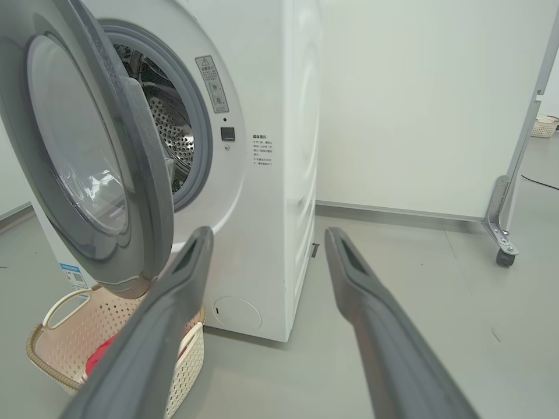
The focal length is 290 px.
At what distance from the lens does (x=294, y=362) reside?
58.6cm

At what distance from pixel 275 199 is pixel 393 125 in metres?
0.67

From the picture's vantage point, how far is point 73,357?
20.51 inches

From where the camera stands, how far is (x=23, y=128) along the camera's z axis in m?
0.49

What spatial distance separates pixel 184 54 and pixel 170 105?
8.4cm

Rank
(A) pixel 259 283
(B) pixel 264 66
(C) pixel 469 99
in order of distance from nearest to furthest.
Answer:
(B) pixel 264 66 → (A) pixel 259 283 → (C) pixel 469 99

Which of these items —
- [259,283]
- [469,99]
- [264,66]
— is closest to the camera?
[264,66]

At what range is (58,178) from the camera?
528 millimetres

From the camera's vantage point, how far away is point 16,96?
18.03 inches

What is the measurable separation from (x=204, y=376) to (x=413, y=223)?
936 mm

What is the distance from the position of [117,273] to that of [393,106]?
900 mm

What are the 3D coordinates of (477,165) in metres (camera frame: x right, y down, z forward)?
(0.616, -0.136, 0.951)

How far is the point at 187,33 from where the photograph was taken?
0.39 m

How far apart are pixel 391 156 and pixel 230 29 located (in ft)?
2.50

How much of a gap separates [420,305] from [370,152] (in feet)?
1.70

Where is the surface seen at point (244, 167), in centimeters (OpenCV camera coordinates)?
(-5.6, -6.6, 45.8)

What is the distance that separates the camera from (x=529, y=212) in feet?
3.94

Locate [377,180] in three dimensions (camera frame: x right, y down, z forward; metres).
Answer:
(0.337, -0.101, 1.050)

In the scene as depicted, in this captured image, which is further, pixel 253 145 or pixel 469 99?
pixel 469 99

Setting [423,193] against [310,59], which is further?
[423,193]

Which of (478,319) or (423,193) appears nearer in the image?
(478,319)

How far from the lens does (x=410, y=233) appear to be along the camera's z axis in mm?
1079

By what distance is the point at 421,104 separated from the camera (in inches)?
36.41
